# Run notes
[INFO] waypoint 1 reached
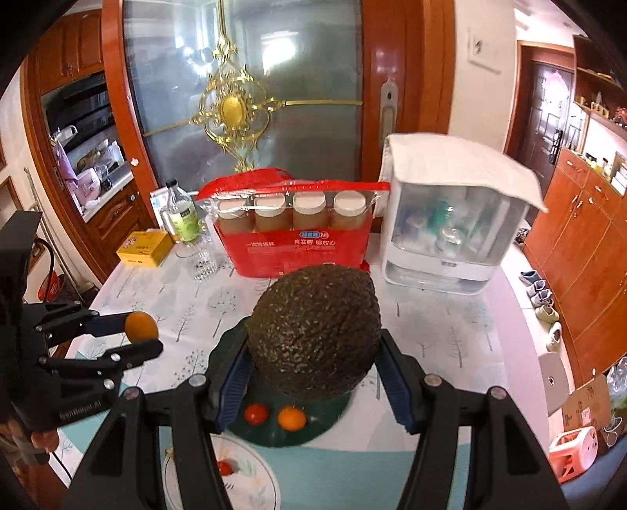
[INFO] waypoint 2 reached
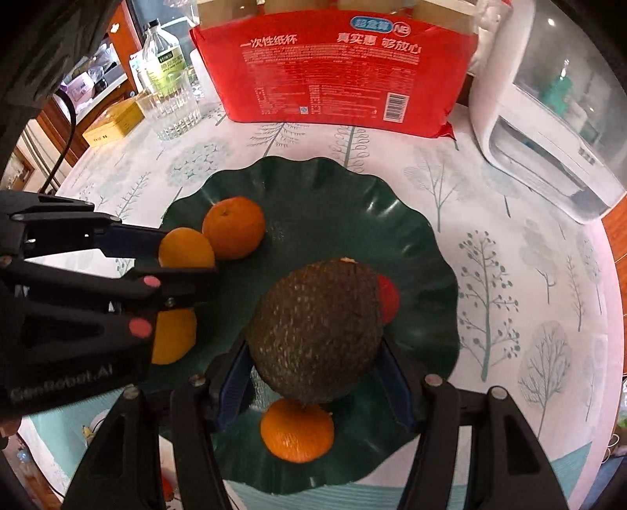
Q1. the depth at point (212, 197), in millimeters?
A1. 180 mm.

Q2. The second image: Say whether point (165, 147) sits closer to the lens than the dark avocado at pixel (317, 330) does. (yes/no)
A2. No.

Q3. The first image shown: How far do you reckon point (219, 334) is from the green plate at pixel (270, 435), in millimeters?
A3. 220 mm.

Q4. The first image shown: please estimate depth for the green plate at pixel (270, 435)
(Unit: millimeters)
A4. 287 mm.

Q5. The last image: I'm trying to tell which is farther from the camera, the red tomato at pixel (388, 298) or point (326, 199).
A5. Point (326, 199).

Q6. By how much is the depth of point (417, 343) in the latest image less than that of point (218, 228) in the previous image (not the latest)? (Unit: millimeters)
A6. 282 mm.

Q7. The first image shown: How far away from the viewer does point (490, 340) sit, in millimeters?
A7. 373 mm.

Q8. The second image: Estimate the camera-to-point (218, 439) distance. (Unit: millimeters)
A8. 118 mm.

